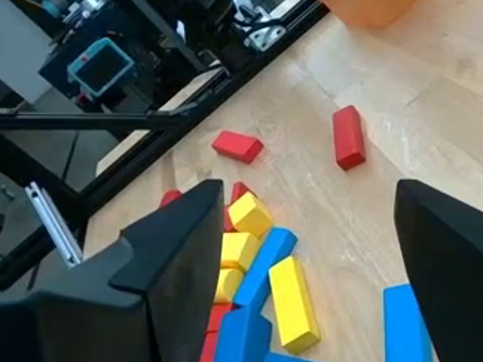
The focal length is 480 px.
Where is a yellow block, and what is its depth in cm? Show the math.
Location: (297, 324)
Opposite edges: (284, 261), (302, 351)
Apparent size = sqrt((302 - 284)**2 + (351 - 261)**2) = 92 px
Actual size ~ 7.4 cm
Depth = focal length * actual size / apparent size = 480 * 7.4 / 92 = 38.6 cm
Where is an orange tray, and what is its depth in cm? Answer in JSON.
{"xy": [373, 2], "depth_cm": 58.2}
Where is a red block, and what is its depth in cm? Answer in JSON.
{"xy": [347, 120], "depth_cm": 48.5}
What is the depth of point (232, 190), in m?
0.551
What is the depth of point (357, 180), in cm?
44.0
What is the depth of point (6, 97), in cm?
497.2
